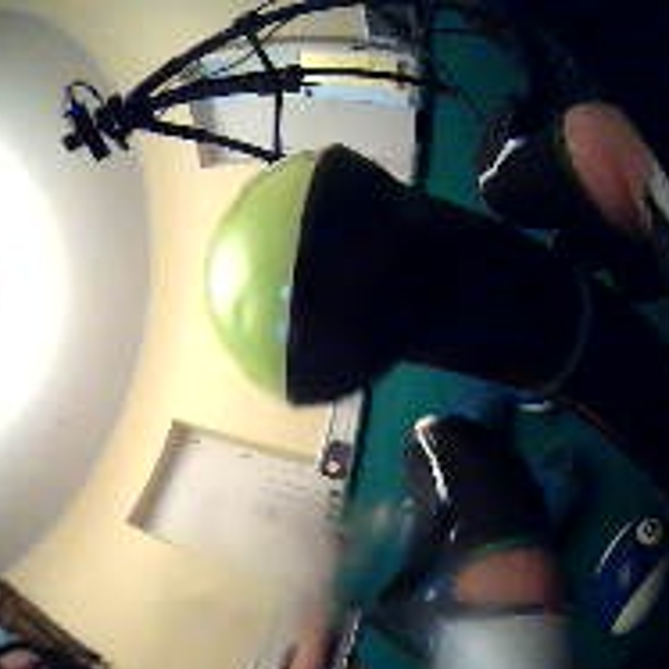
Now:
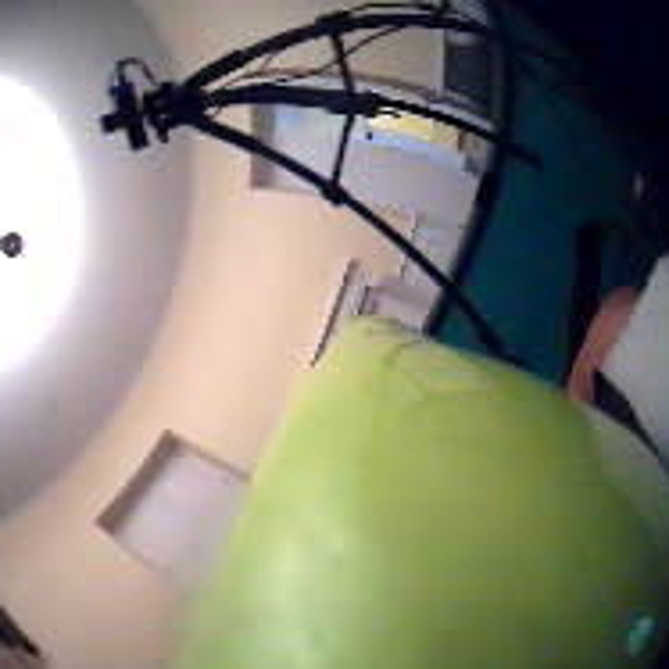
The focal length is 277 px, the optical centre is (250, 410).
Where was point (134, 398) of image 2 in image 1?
[136, 397]
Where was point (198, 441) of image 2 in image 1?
[207, 424]
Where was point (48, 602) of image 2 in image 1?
[100, 609]
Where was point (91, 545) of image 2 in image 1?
[127, 544]
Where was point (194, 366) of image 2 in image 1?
[187, 353]
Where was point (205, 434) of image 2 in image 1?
[212, 417]
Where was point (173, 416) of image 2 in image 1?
[178, 407]
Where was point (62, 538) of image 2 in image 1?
[100, 545]
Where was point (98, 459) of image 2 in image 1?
[116, 463]
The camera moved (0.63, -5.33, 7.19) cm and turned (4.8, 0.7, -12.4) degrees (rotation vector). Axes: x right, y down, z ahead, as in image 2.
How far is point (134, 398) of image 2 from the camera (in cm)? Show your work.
In image 1: (136, 397)
Lens distortion: small
With the camera's turn undone = (136, 397) rotated by (-4.8, -0.7, 12.4) degrees = (135, 395)
Disparity in y = 395 - 398 = -3 px, too small to triangulate
Estimated depth ≈ 373.2 cm
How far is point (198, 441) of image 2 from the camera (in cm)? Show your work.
In image 1: (207, 424)
Lens distortion: small
With the camera's turn undone = (207, 424) rotated by (-4.8, -0.7, 12.4) degrees = (199, 437)
Disparity in y = 437 - 441 = -4 px, too small to triangulate
Estimated depth ≈ 375.3 cm
